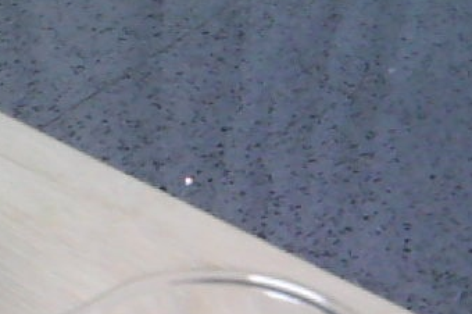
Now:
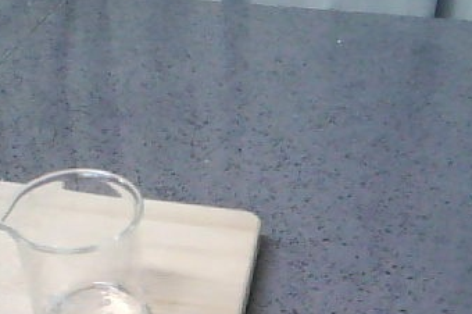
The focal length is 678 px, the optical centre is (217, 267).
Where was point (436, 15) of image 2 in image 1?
out of view
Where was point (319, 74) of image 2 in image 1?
out of view
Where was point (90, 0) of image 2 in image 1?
out of view
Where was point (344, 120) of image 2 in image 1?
out of view
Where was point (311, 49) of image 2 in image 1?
out of view
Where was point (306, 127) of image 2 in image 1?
out of view
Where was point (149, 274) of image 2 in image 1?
out of view
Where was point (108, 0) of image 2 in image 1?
out of view
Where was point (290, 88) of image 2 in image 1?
out of view
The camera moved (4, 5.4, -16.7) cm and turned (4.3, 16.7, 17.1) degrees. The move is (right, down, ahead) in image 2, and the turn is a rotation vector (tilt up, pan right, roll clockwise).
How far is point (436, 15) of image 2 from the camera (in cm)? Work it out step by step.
Match in image 1: out of view, so can't triangulate
Estimated depth ≈ 59.8 cm
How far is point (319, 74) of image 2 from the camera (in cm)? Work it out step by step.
Match in image 1: out of view, so can't triangulate
Estimated depth ≈ 50.7 cm
